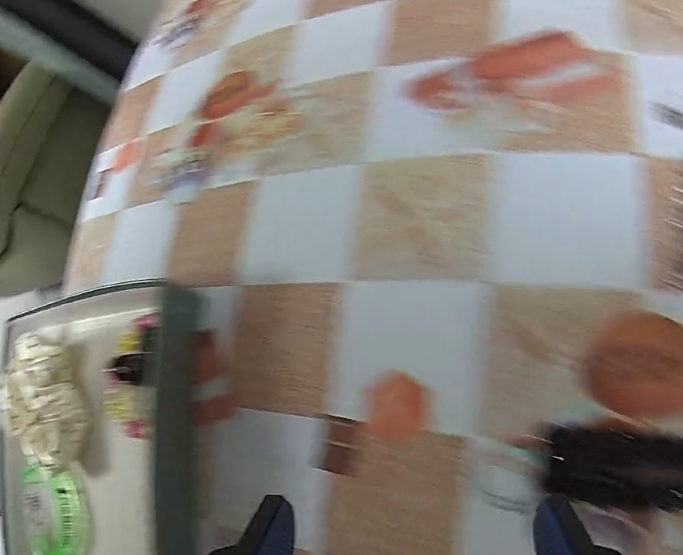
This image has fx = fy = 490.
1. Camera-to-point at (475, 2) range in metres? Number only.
0.245
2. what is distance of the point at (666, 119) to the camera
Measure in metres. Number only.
0.178
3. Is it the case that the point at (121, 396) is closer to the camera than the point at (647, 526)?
no
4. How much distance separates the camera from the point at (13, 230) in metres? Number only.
0.851
